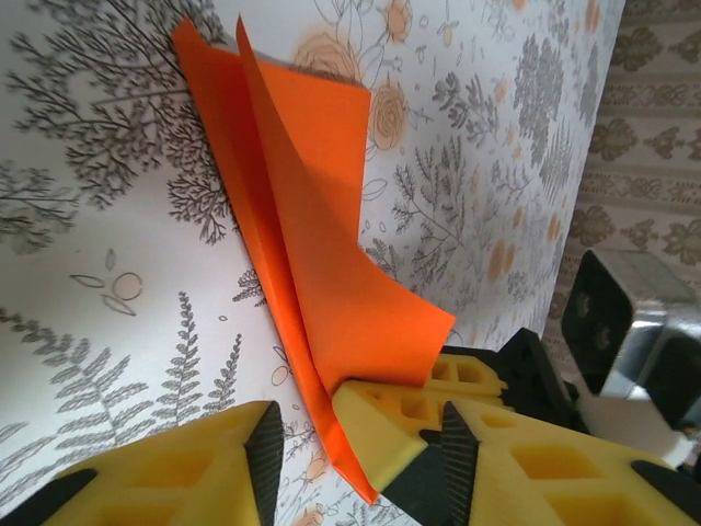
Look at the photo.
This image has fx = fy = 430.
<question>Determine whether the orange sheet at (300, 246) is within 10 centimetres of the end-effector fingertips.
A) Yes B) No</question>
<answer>A) Yes</answer>
